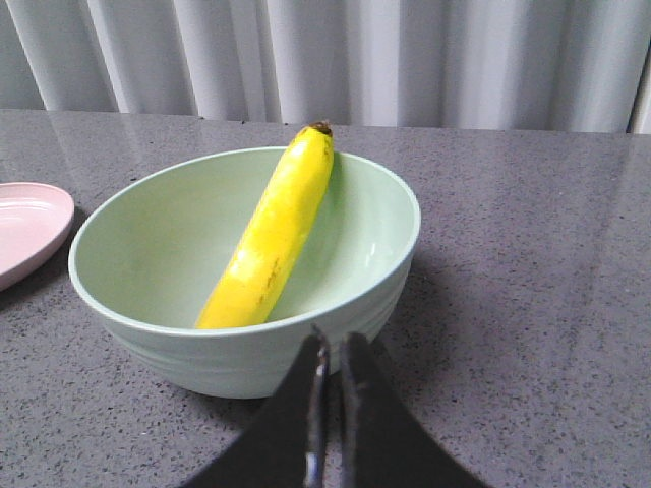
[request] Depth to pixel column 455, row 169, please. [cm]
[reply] 53.7 cm
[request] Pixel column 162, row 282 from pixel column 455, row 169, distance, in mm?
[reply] 335 mm
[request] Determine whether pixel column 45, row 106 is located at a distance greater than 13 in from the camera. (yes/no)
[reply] yes
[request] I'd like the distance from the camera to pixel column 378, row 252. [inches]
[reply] 13.3 in
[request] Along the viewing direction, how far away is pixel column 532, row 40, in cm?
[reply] 57.0 cm
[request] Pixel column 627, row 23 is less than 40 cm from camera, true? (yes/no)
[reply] no
